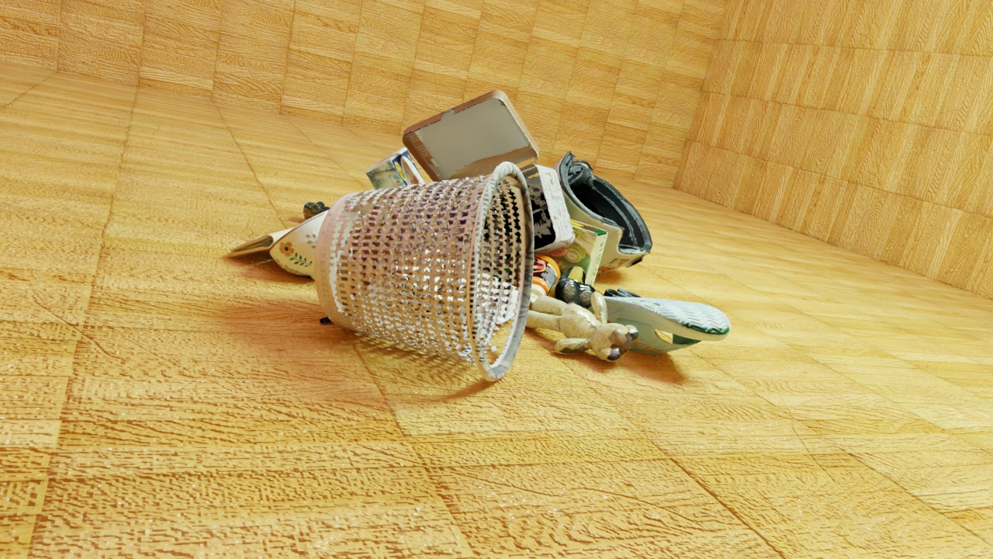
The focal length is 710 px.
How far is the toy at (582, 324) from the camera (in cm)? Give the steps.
Edges: (527, 315), (637, 332)
True size ≈ 14.2 cm
Size in pixels = √((637 - 527)² + (332 - 315)²) = 111 px
Distance = focal length × true size / size in pixels = 710 × 14.2 / 111 = 90.8 cm
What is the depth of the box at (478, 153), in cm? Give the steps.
Edges: (450, 108), (544, 253)
True size ≈ 26.6 cm
Size in pixels = √((544 - 450)² + (253 - 108)²) = 173 px
Distance = focal length × true size / size in pixels = 710 × 26.6 / 173 = 109.2 cm
